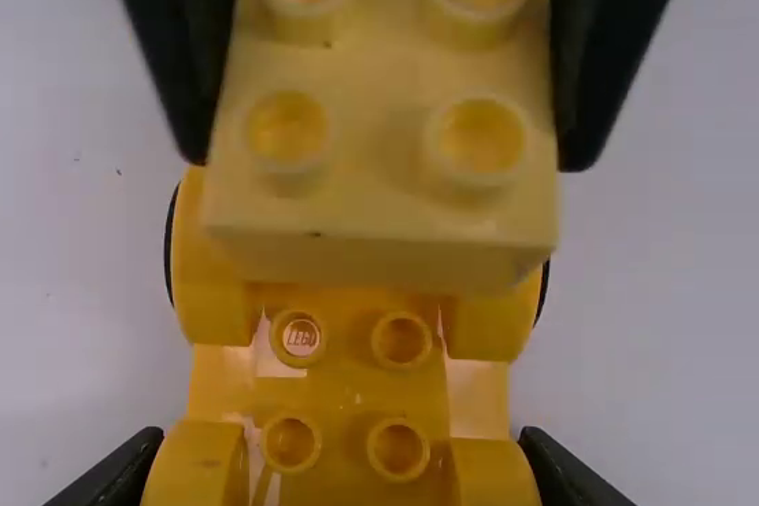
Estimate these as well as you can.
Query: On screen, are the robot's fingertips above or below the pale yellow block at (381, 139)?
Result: Below
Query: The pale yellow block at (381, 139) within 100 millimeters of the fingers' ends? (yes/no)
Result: Yes
